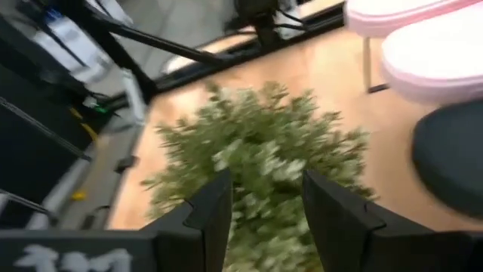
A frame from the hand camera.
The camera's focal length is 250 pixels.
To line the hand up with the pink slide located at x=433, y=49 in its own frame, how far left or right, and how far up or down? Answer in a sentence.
It's 4.9 inches to the right and 2.1 inches up in the gripper's frame.
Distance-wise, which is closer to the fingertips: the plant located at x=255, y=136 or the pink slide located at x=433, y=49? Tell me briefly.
The plant.
